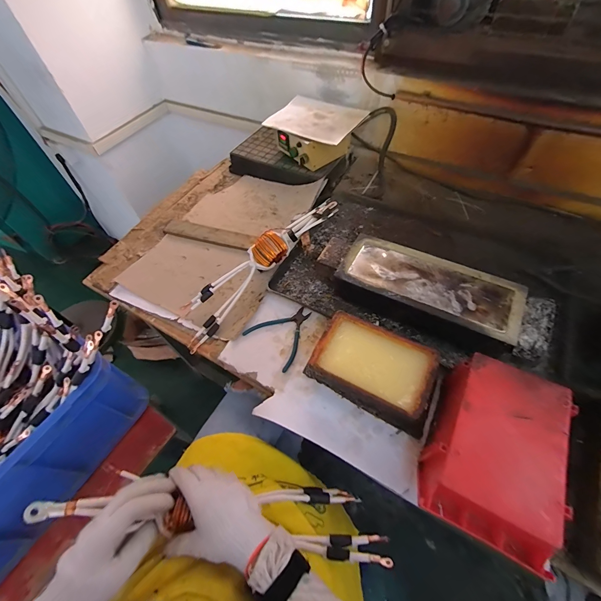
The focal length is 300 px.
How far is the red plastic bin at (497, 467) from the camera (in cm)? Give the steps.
Opposite edges: (533, 373), (478, 540)
Physical size ≈ 25.9 cm
Apparent size = √((533 - 478)² + (540 - 373)²) = 176 px
Depth = focal length · physical size / apparent size = 300 · 25.9 / 176 = 44.1 cm
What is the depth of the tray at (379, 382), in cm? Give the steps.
Opposite edges: (319, 339), (431, 400)
Physical size ≈ 23.2 cm
Apparent size = √((431 - 319)² + (400 - 339)²) = 128 px
Depth = focal length · physical size / apparent size = 300 · 23.2 / 128 = 54.4 cm
